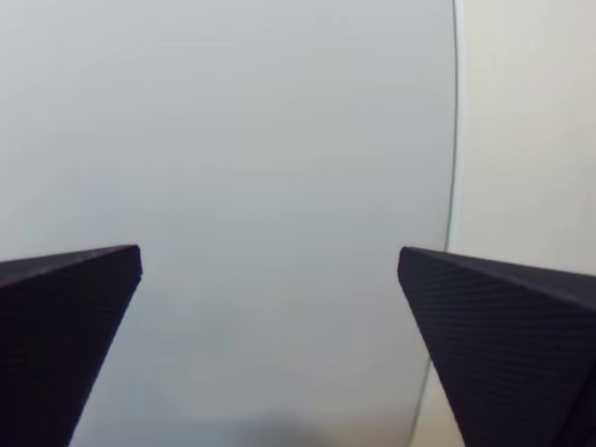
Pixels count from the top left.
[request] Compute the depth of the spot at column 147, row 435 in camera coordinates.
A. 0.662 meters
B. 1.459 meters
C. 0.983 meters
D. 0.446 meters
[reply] D.
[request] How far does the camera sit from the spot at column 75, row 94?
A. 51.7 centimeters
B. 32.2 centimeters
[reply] B.
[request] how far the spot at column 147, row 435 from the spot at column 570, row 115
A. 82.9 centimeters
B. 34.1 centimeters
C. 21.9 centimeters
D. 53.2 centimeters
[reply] A.
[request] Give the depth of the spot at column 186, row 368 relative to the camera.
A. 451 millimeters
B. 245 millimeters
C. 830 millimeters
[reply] A.
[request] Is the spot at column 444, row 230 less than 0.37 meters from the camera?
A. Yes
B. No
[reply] B.
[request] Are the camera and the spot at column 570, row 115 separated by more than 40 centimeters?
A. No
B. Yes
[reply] B.
